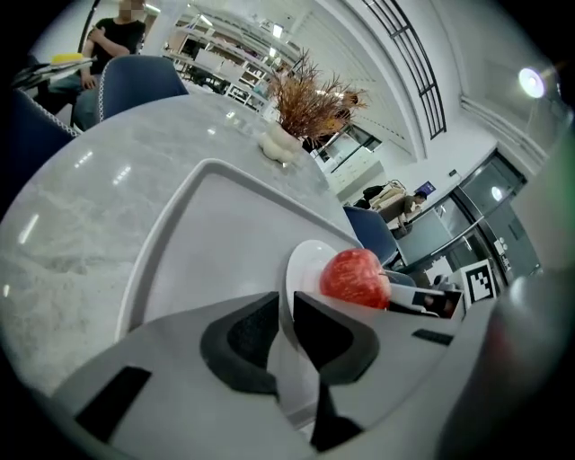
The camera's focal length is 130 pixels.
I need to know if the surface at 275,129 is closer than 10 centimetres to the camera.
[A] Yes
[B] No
[B]
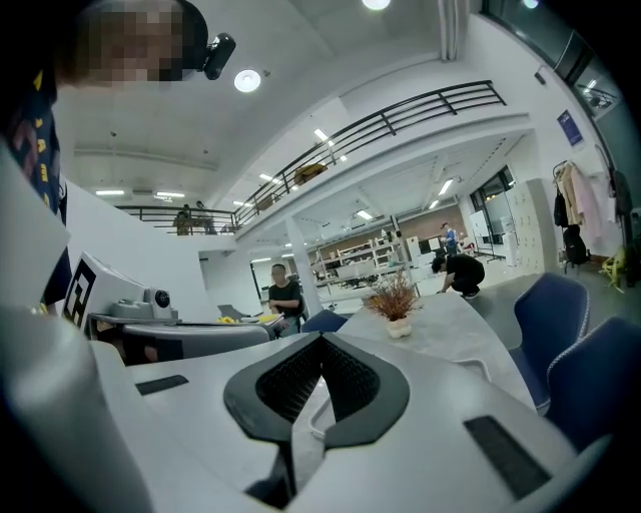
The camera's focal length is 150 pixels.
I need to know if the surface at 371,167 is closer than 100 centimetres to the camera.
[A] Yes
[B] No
[B]
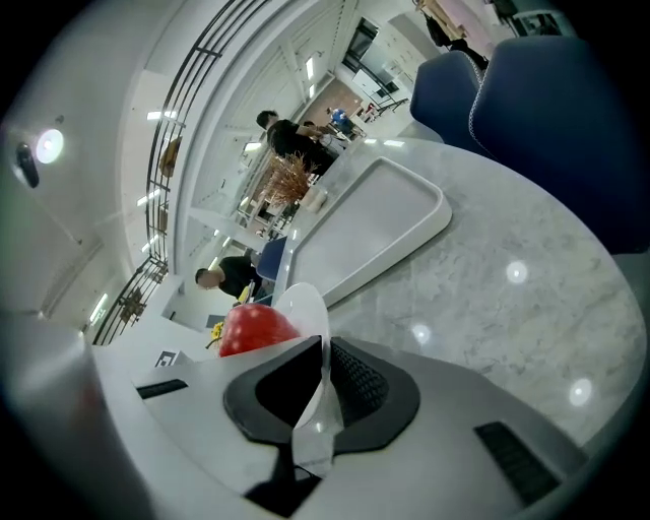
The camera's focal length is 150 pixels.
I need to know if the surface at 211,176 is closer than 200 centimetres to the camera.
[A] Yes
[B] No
[B]
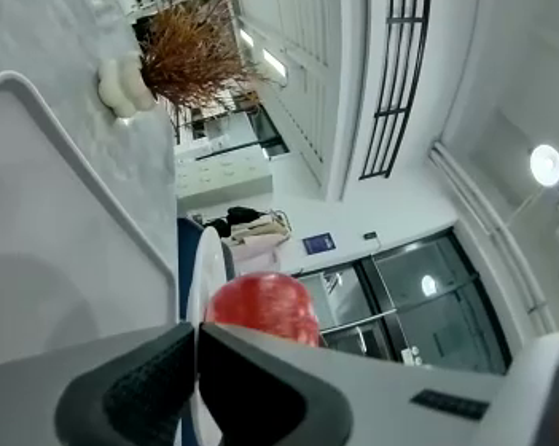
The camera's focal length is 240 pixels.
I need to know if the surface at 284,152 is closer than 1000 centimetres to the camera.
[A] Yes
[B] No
[A]
